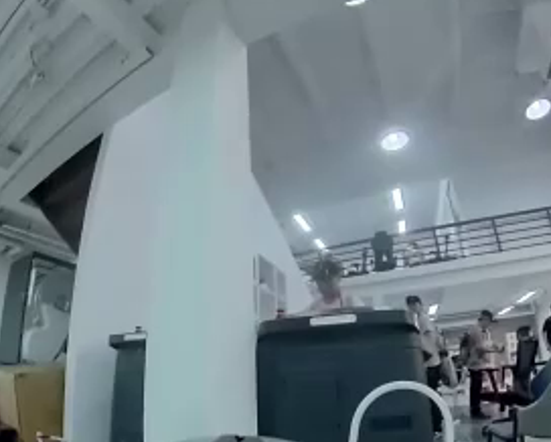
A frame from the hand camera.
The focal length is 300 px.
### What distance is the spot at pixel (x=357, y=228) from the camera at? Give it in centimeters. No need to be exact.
639 centimeters, roughly.

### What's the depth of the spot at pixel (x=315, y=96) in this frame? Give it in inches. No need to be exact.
195 inches.

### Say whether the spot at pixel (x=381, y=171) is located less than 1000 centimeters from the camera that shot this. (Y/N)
Y

